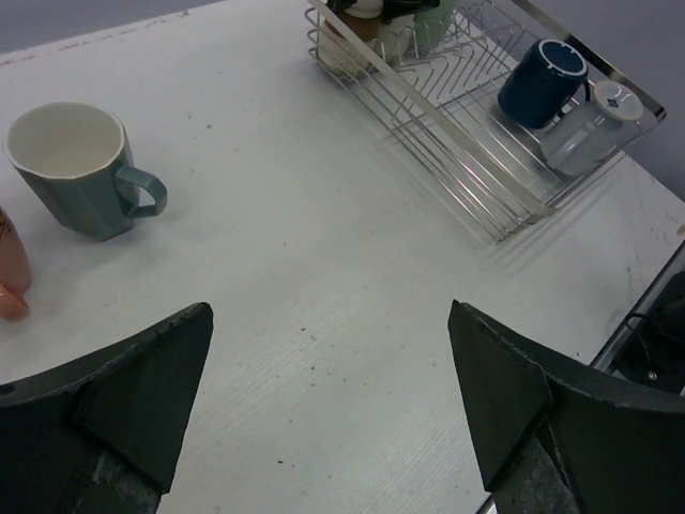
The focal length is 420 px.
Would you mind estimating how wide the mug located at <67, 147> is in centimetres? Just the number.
8.1

